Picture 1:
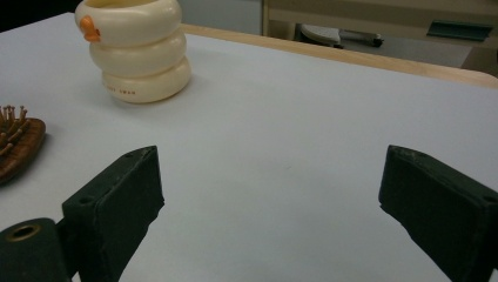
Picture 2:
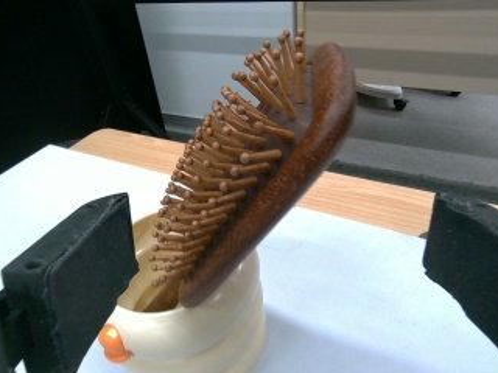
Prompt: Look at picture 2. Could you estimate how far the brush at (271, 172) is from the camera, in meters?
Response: 0.108 metres

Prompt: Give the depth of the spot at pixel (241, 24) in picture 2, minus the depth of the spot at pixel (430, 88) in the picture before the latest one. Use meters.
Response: 1.021 metres

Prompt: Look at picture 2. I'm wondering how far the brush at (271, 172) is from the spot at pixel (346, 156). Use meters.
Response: 1.444 metres

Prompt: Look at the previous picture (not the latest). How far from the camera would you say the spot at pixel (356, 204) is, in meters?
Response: 0.186 metres

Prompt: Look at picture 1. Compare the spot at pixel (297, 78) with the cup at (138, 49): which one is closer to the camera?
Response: the cup at (138, 49)

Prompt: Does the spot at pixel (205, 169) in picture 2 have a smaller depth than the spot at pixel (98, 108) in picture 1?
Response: yes

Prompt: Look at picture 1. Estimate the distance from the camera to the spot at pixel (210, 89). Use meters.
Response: 0.310 metres

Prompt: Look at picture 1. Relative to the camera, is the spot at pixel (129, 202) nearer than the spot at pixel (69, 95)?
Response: yes

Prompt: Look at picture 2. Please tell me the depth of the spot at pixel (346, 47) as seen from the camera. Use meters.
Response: 1.237 metres

